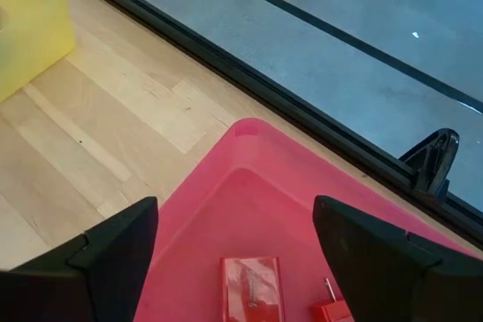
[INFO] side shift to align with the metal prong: 8.4cm right.
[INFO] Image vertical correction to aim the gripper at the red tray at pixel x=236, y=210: Down.
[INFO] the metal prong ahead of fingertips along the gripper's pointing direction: 9.1cm.
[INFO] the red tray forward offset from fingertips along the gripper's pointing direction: 13.6cm.
